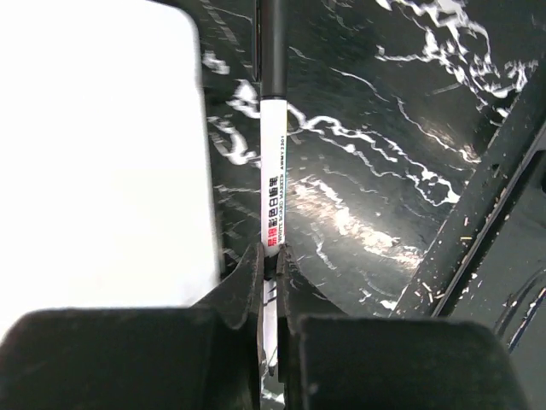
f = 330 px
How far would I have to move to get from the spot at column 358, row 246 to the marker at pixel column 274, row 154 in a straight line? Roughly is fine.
7 inches
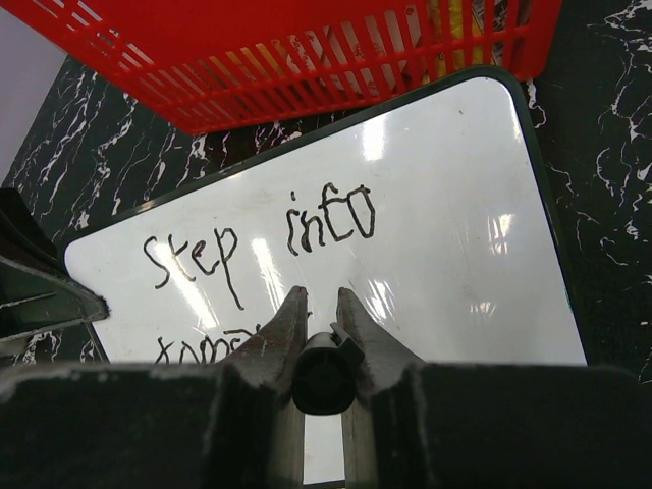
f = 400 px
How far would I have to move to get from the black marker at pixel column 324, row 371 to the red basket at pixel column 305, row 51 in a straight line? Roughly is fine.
12 inches
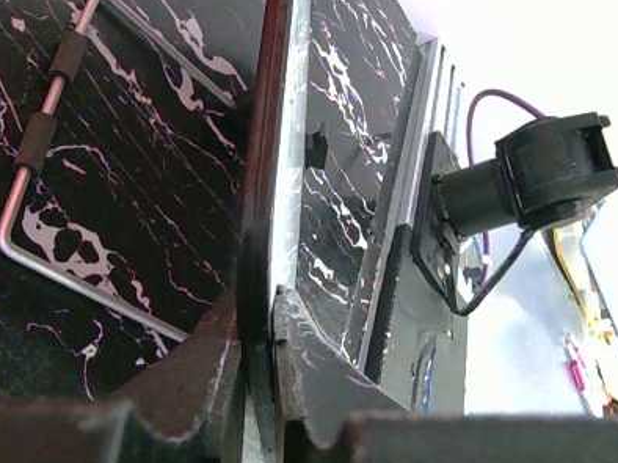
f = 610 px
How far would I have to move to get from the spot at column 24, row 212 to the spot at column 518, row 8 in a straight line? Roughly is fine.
28 inches
